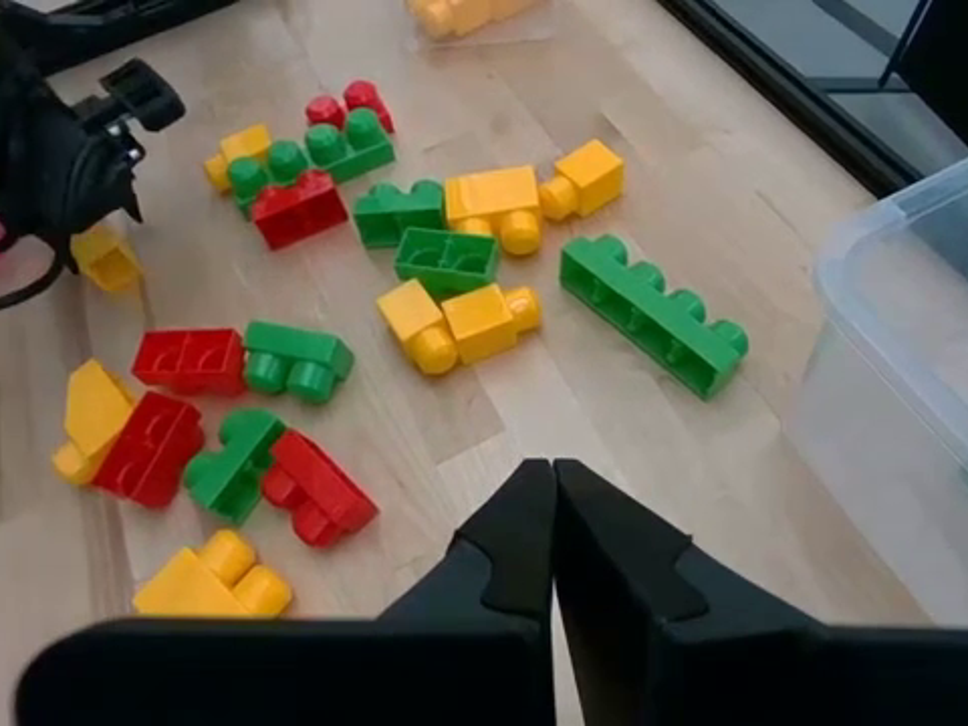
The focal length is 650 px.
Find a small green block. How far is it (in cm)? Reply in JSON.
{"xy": [222, 472], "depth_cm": 36.8}
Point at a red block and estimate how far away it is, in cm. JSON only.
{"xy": [309, 487], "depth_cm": 35.9}
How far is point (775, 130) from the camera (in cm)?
48.3
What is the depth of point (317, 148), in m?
0.493
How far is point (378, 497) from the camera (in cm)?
38.2
